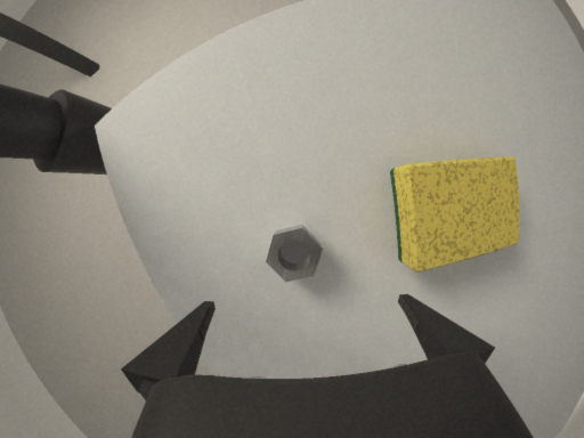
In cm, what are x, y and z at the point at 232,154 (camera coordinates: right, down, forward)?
(-4.2, -4.5, 16.2)

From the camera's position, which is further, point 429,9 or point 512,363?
point 512,363

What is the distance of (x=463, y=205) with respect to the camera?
130 millimetres

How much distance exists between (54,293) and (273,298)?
7.521ft

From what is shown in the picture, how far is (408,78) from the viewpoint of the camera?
0.149m

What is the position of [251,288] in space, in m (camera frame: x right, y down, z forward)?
(-0.030, 0.051, 0.172)

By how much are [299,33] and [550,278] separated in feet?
1.201

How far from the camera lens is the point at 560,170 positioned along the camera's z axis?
146 millimetres

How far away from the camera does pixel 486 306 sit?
166 millimetres

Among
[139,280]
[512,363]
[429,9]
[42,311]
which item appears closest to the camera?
[429,9]

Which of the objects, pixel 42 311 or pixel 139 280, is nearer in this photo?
pixel 139 280

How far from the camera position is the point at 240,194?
0.165m

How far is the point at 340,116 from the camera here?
0.510 feet

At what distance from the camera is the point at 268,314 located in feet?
0.570

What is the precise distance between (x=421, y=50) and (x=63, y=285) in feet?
7.368

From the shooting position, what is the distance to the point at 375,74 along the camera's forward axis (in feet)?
0.493

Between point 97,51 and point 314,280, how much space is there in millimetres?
2030

